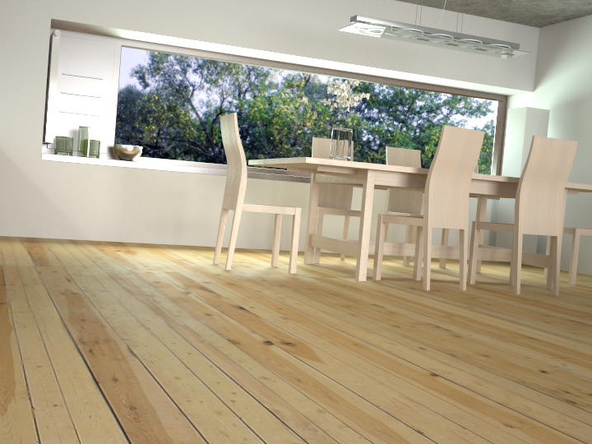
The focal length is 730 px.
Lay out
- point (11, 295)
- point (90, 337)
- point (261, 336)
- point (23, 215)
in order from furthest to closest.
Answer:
point (23, 215) → point (11, 295) → point (261, 336) → point (90, 337)

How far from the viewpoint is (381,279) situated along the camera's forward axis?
497 centimetres

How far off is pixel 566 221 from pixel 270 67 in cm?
323

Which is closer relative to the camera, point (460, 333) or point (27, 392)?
point (27, 392)

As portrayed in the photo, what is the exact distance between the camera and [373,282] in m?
4.73

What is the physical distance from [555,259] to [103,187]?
355cm

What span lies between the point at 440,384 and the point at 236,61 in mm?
5169

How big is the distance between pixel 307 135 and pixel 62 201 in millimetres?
2511

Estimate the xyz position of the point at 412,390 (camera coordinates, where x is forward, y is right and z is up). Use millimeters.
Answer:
(2074, 325, -474)

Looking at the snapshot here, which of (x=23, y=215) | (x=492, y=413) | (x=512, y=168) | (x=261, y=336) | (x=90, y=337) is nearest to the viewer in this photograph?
(x=492, y=413)

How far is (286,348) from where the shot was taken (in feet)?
8.15

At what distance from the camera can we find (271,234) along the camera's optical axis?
21.9ft

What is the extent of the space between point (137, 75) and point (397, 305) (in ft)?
12.5

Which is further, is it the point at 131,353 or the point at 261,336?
the point at 261,336

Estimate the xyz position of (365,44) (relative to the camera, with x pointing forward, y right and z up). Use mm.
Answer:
(6931, 653, 1675)

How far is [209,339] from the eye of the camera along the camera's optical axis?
2.51 m

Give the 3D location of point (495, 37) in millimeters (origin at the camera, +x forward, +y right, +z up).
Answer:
(7513, 2014, 1871)

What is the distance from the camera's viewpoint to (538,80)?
25.2 ft

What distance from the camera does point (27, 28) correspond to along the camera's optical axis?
18.7 feet

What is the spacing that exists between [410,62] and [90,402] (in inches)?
237

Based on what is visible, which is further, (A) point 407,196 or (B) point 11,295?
(A) point 407,196

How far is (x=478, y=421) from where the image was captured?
1.84 meters

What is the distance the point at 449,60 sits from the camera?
7.31 metres
